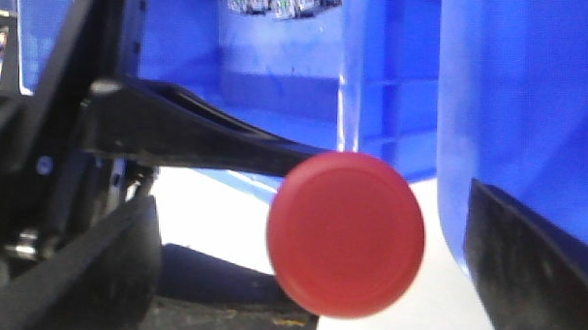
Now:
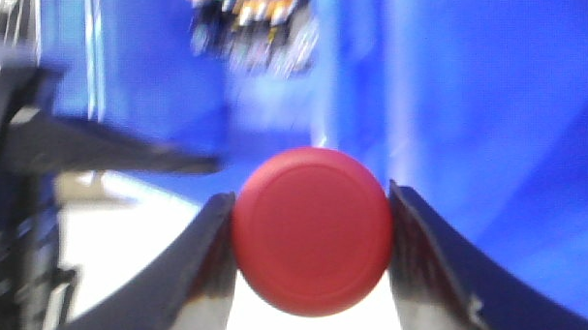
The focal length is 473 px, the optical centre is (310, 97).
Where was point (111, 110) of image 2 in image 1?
hidden
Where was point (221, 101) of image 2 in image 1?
[214, 43]
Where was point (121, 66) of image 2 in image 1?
hidden
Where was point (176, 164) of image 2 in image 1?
moved
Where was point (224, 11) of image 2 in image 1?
out of view
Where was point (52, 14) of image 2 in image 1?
out of view
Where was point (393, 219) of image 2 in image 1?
on the gripper
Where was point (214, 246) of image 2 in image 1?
on the gripper
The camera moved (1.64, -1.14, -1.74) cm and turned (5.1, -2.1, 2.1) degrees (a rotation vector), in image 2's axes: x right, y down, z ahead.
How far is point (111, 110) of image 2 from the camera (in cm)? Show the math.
Match in image 1: hidden, so can't triangulate
Estimated depth ≈ 55.6 cm
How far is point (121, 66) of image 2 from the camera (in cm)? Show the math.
Match in image 1: hidden, so can't triangulate
Estimated depth ≈ 56.2 cm
